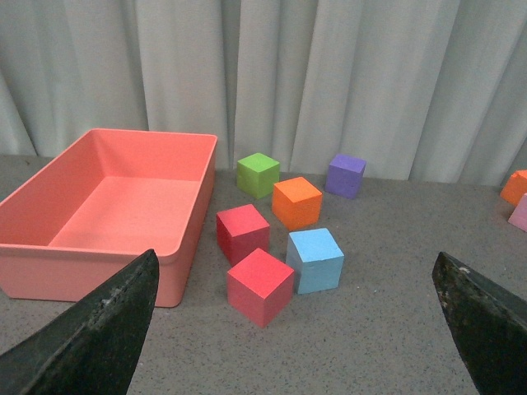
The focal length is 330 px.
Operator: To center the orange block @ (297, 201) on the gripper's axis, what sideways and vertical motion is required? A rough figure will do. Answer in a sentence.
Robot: Aligning the claw with the orange block @ (297, 201) in gripper coordinates takes 2 inches to the right and 8 inches down.
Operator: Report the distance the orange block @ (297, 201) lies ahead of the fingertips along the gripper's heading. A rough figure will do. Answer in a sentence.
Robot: The approach-axis offset between the TCP and the orange block @ (297, 201) is 15 inches.
